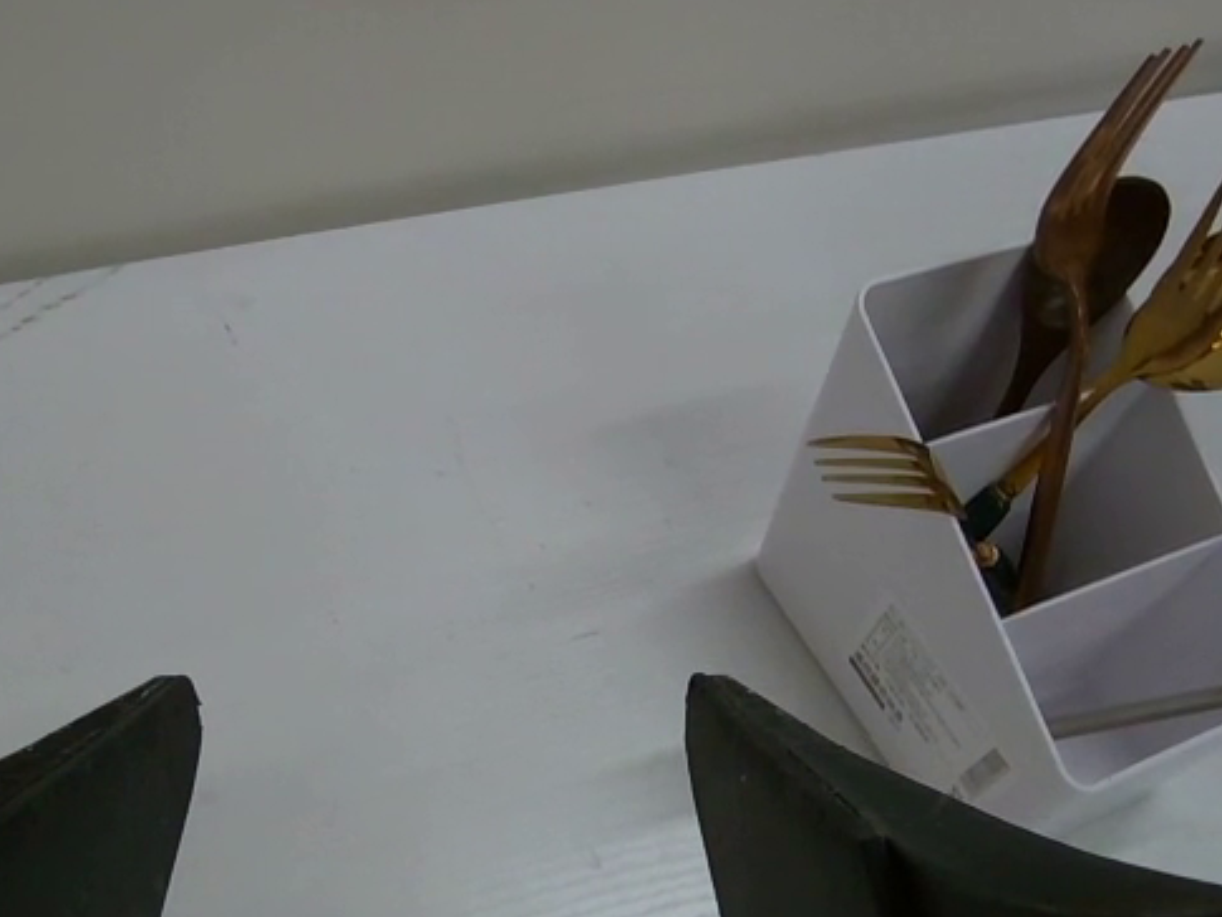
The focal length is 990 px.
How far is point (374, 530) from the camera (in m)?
0.402
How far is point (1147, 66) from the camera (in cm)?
24.2
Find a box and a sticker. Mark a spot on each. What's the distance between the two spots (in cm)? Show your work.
Box: pixel (1157, 610), depth: about 32.0 cm
Sticker: pixel (915, 699), depth: about 32.1 cm
Gap in the image plane: about 8.5 cm
Depth gap = 32.1 - 32.0 = 0.1 cm
Straight-line distance = sqrt(gap in the image plane^2 + depth gap^2) = sqrt(8.5^2 + 0.1^2) = 8.5 cm
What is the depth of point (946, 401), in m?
0.347
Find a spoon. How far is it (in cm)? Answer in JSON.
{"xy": [1140, 207], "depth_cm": 29.0}
